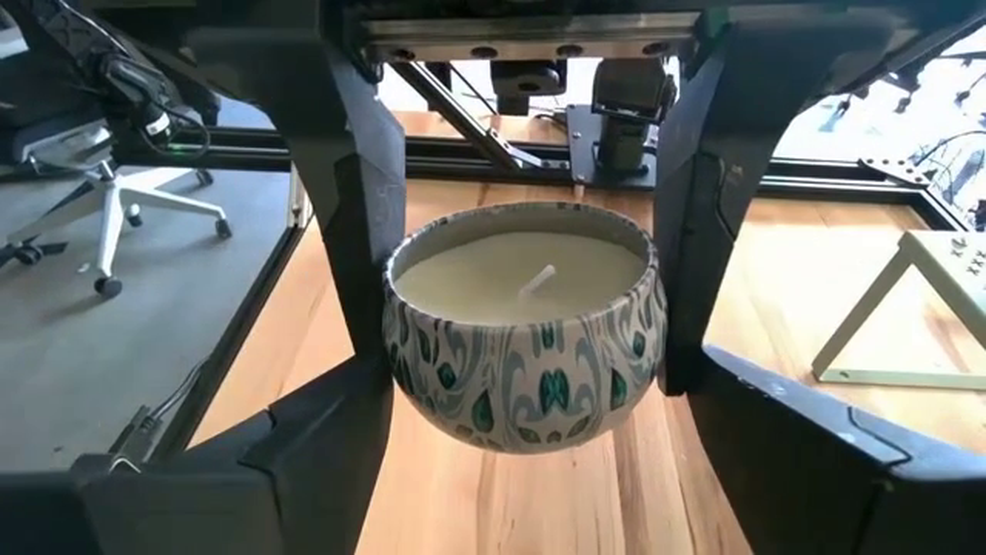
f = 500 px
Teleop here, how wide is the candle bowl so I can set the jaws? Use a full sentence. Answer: The estimated width of the candle bowl is 57 millimetres.
